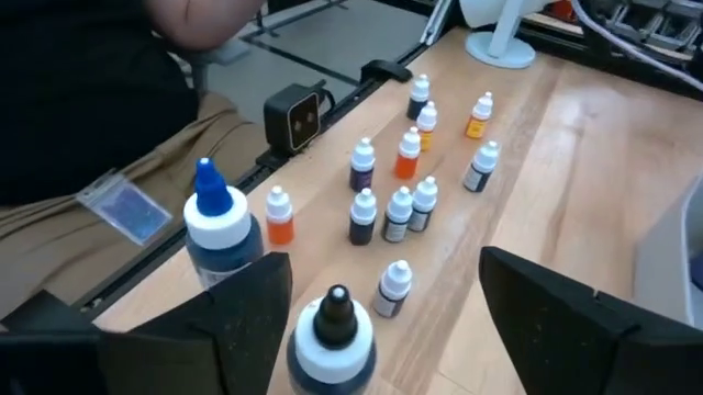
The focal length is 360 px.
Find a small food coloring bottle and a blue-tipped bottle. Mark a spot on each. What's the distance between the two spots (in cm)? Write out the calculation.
Small food coloring bottle: at (409, 148), depth ≈ 30.1 cm
Blue-tipped bottle: at (223, 239), depth ≈ 15.5 cm
Offset in the image plane ≈ 12.0 cm
Depth offset = 30.1 - 15.5 = 14.6 cm
Distance = √(offset in the image plane² + depth offset²) = √(12.0² + 14.6²) = 18.9 cm
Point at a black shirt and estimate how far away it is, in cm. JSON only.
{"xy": [99, 99], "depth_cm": 50.0}
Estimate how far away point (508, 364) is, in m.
0.217
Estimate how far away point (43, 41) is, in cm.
44.7
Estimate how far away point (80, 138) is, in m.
0.495
